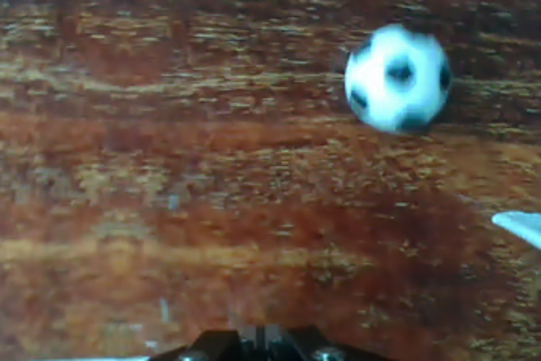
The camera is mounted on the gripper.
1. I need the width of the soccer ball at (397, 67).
Somewhere near 36mm.
